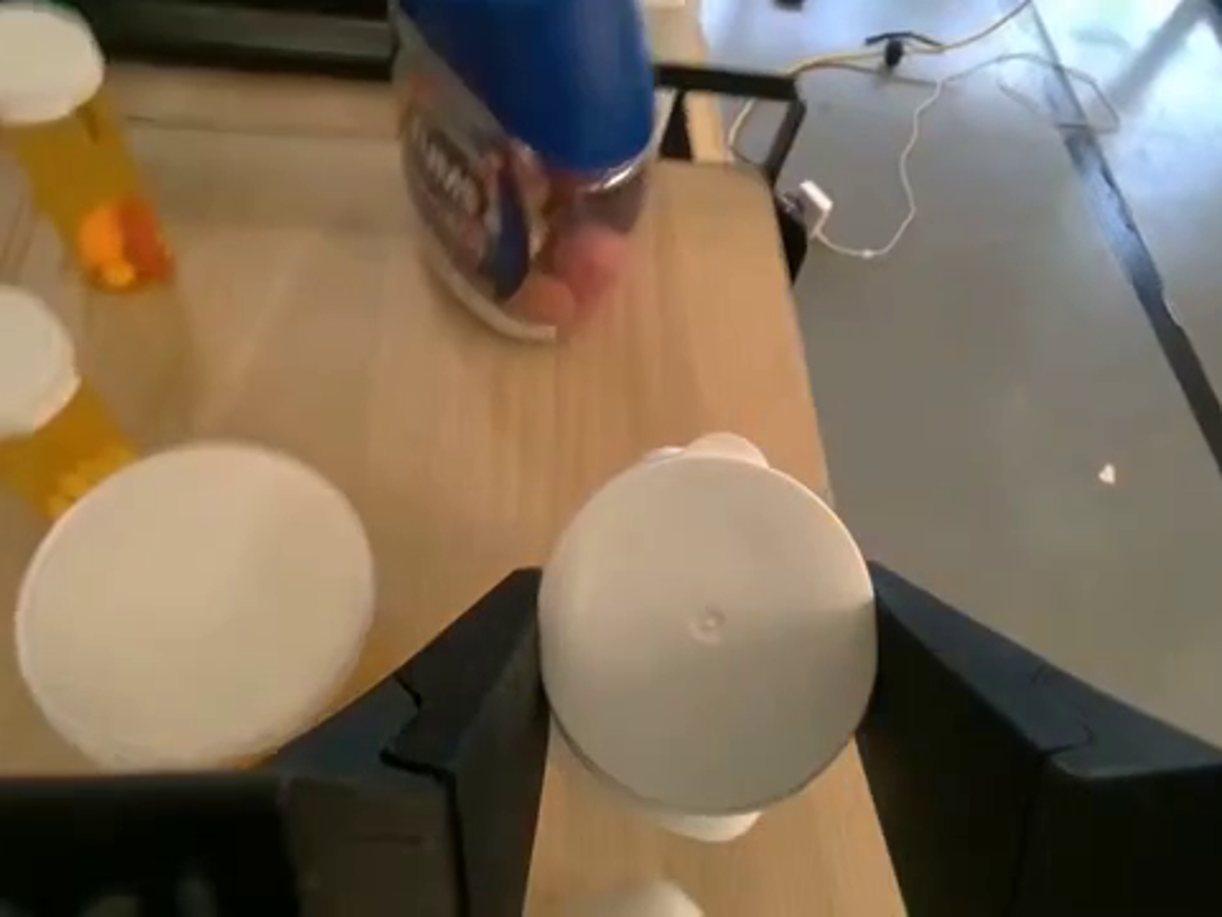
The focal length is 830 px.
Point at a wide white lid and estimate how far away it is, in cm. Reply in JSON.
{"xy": [192, 620], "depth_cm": 10.8}
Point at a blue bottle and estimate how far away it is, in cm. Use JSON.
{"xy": [520, 72], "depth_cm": 15.4}
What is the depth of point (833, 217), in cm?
172.4
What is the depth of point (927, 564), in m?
1.357
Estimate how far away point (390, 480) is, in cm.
19.6
